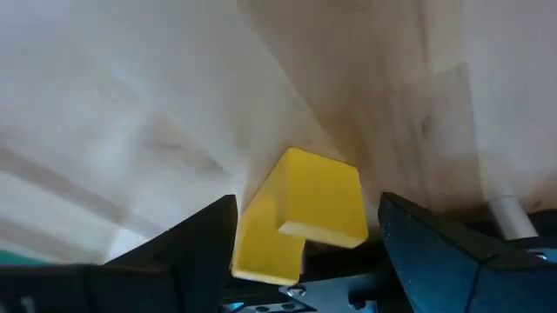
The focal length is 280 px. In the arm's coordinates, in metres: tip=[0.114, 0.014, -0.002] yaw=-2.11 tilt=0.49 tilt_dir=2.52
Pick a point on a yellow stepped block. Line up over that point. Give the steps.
Yellow stepped block: at (299, 213)
Where the gripper would land: (307, 176)
Gap right in the picture: about -0.004 m
Gap up in the picture: about 0.017 m, after correcting for the viewing angle (in raw pixels, the point is below the landing spot)
Picture right, in the arm's axes = (cos(yaw), sin(yaw)) = (cos(-2.11), sin(-2.11)) = (-0.513, -0.858)
Picture up, in the arm's axes = (-sin(yaw), cos(yaw)) = (0.858, -0.513)
Move = gap right * picture right + gap up * picture up = -0.004 * (-0.513, -0.858) + 0.017 * (0.858, -0.513) = (0.017, -0.005) m
Goal = tip + move = (0.114, 0.014) + (0.017, -0.005) = (0.131, 0.009) m
Length of the move = sqrt(0.017^2 + (-0.005)^2) = 0.018 m
Lined up before the move (within 0.02 m)? 0.018 < 0.02, so yes
